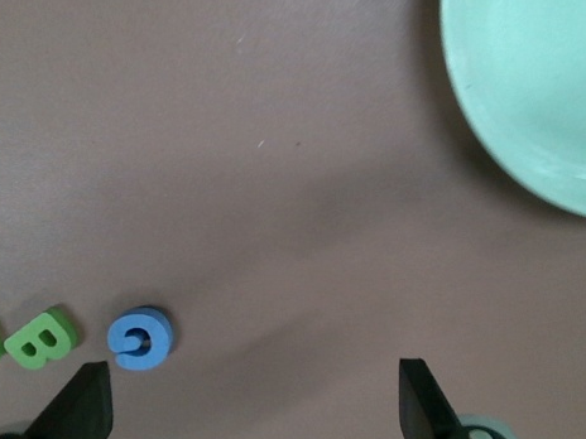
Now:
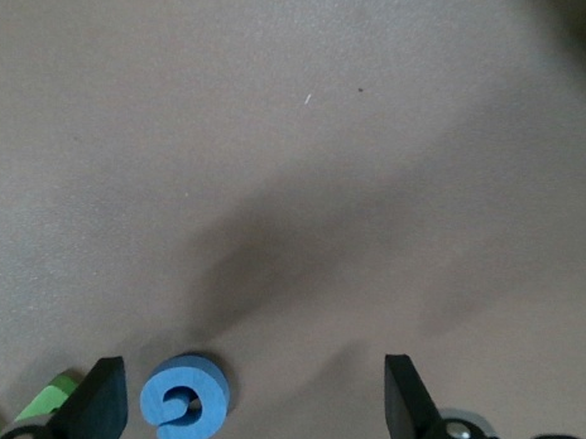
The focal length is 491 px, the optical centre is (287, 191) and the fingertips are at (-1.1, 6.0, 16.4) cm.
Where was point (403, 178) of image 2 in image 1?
[319, 208]
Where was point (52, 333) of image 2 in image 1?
[52, 276]
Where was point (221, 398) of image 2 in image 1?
[166, 340]
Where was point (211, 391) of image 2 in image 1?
[160, 335]
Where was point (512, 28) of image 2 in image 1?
[408, 119]
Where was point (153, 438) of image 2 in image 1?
[112, 362]
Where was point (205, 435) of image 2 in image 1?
[150, 365]
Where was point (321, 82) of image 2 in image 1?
[272, 134]
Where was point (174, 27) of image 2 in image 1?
[176, 78]
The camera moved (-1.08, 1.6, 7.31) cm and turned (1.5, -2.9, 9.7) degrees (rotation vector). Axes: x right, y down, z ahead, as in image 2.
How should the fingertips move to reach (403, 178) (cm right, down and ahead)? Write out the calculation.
Match in image 1: (319, 208)
Lens distortion: small
With the camera's turn undone = (319, 208) rotated by (-1.5, 2.9, -9.7) degrees = (348, 213)
Shift in x = 348 − 403 = -55 px
Pixels from centre = 348 − 287 = 61 px
Depth = (focal length × move right − pixels from centre × move ahead) / shift = (491 × (-1.08) − 61 × 7.31) / (-55) = (-530.28 − 445.91) / (-55) = -976.19 / (-55) = 17.7 cm
Right of the camera = (x − centre x) × depth / focal length = (403 − 287) × 17.7 / 491 = 4.2 cm
Down from the camera = (y − centre y) × depth / focal length = (178 − 191) × 17.7 / 491 = -0.5 cm
Offset = (right, down, depth) − fingertips = (4.2, -0.5, 17.7) − (-1.1, 6.0, 16.4) = (5.3, -6.5, 1.3) cm
Between the fingers? no
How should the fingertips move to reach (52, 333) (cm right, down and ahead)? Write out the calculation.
Match in image 1: (52, 276)
Lens distortion: small
With the camera's turn undone = (52, 276) rotated by (-1.5, 2.9, -9.7) degrees = (99, 323)
Shift in x = 99 − 52 = 47 px
Pixels from centre = 99 − 287 = -188 px
Depth = (focal length × move right − pixels from centre × move ahead) / shift = (491 × (-1.08) − (-188) × 7.31) / 47 = (-530.28 − (-1374.28)) / 47 = 844 / 47 = 18.0 cm
Right of the camera = (x − centre x) × depth / focal length = (52 − 287) × 18.0 / 491 = -8.6 cm
Down from the camera = (y − centre y) × depth / focal length = (333 − 191) × 18.0 / 491 = 5.2 cm
Offset = (right, down, depth) − fingertips = (-8.6, 5.2, 18.0) − (-1.1, 6.0, 16.4) = (-7.5, -0.8, 1.6) cm
Between the fingers? no
